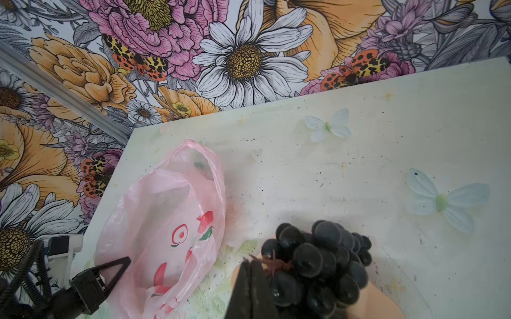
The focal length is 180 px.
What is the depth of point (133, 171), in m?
0.638
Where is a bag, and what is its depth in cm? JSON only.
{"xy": [166, 221], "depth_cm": 49.2}
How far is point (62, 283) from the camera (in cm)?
32.9
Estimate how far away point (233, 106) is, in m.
0.598
